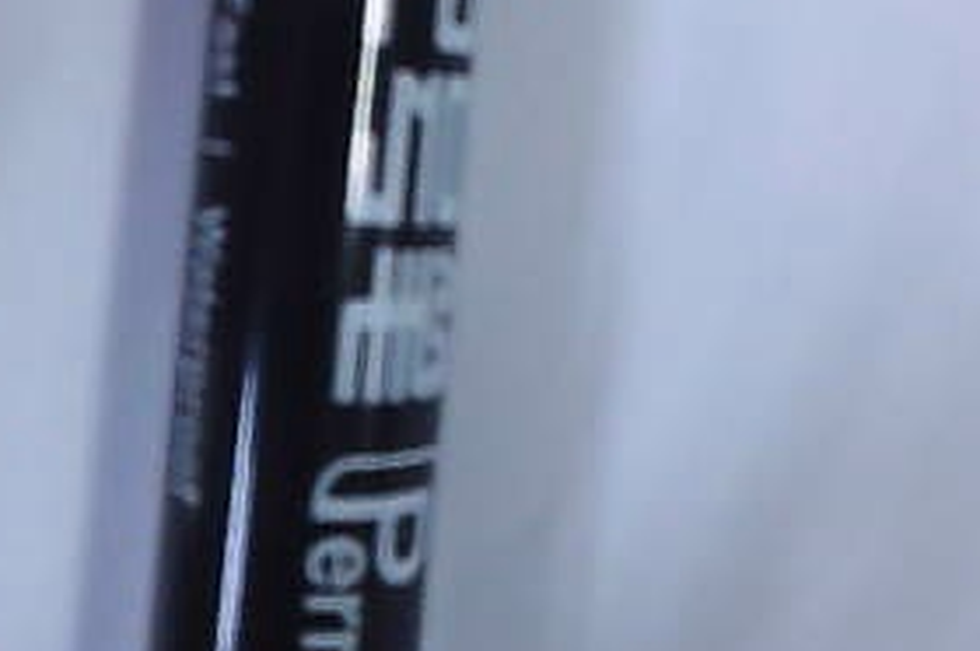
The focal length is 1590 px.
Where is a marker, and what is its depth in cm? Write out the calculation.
Pixel: (316, 281)
Opposite edges: (199, 180), (457, 204)
Apparent size = √((457 - 199)² + (204 - 180)²) = 259 px
True size ≈ 1.5 cm
Distance from the camera = focal length × true size / apparent size = 1590 × 1.5 / 259 = 9.2 cm
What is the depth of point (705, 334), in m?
0.105
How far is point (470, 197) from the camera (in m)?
0.106
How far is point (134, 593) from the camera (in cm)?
11.0
